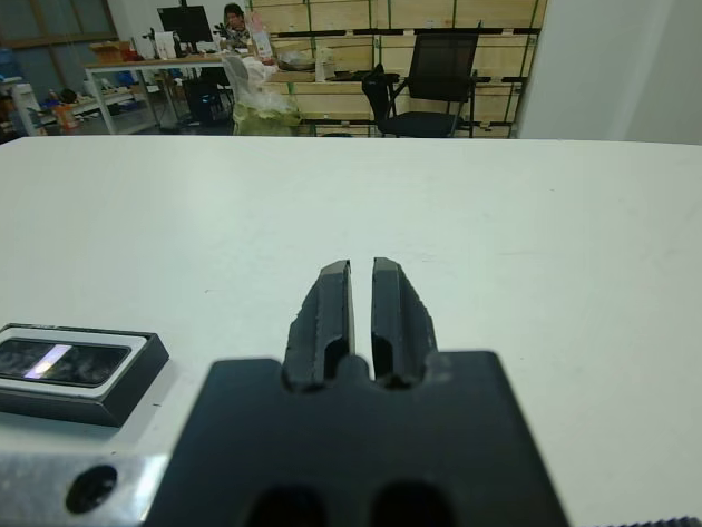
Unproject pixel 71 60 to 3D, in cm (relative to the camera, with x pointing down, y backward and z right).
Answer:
(-217.7, -364.9, -299.5)

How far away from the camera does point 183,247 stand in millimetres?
325

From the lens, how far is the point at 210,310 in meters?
0.248

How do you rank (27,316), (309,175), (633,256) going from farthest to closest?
1. (309,175)
2. (633,256)
3. (27,316)

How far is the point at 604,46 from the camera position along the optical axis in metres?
1.892

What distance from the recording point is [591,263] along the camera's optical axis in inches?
10.87

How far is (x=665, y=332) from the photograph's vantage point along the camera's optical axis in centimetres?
20.8

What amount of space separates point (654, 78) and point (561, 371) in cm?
262.6

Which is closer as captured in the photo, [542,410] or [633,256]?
[542,410]

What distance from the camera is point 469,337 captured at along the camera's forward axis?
21.5 centimetres

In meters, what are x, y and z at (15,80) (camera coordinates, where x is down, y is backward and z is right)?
(-1.371, -2.496, -2.515)

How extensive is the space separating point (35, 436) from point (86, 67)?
12.858 ft

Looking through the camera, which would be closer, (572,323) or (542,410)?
(542,410)

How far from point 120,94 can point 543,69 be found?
13.039 feet

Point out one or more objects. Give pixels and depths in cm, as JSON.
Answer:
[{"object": "person", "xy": [235, 17], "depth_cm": 316.1}, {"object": "box", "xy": [106, 402], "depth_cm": 16.4}]

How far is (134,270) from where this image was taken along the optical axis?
0.297 m

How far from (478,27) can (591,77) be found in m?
0.766

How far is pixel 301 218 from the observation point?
36.6 cm
